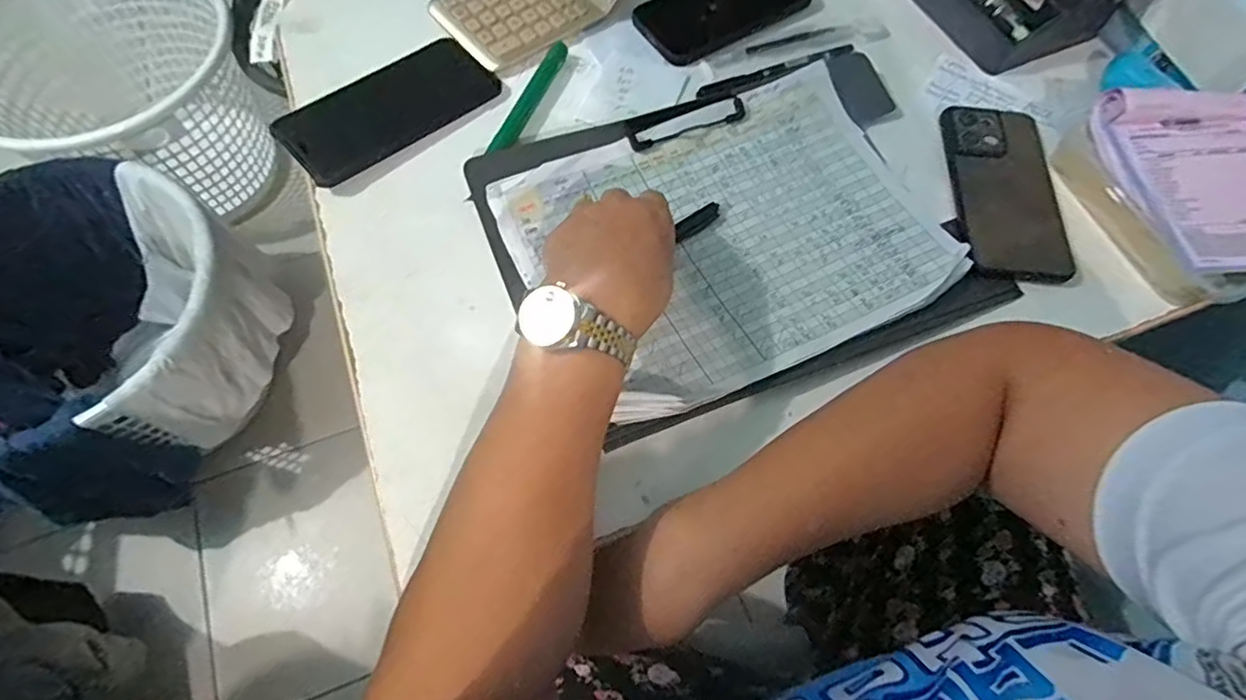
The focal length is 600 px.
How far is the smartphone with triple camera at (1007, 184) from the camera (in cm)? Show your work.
Edge pixels: (980, 108), (1028, 281)
Actual span ≈ 13.7 cm
Span in pixels = sqrt((1028 - 980)^2 + (281 - 108)^2) = 180 px
Depth = focal length * actual span / span in pixels = 600 * 13.7 / 180 = 45.7 cm
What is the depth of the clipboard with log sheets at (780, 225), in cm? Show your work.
Edge pixels: (465, 165), (1017, 295)
Actual span ≈ 41.0 cm
Span in pixels = sqrt((1017 - 465)^2 + (295 - 165)^2) = 567 px
Depth = focal length * actual span / span in pixels = 600 * 41.0 / 567 = 43.4 cm
